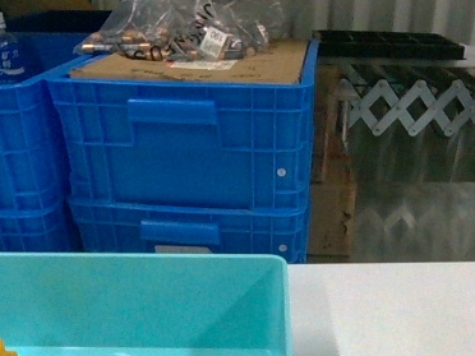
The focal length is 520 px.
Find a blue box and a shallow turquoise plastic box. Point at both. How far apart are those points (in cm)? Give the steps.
Blue box: at (156, 143), depth ≈ 62.9 cm
Shallow turquoise plastic box: at (199, 322), depth ≈ 47.4 cm
Difference in the image plane ≈ 21.0 cm
Depth difference = 62.9 - 47.4 = 15.5 cm
Distance = √(difference in the image plane² + depth difference²) = √(21.0² + 15.5²) = 26.1 cm
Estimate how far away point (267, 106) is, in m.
0.599
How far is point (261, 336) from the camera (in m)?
0.480
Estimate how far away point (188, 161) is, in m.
0.640
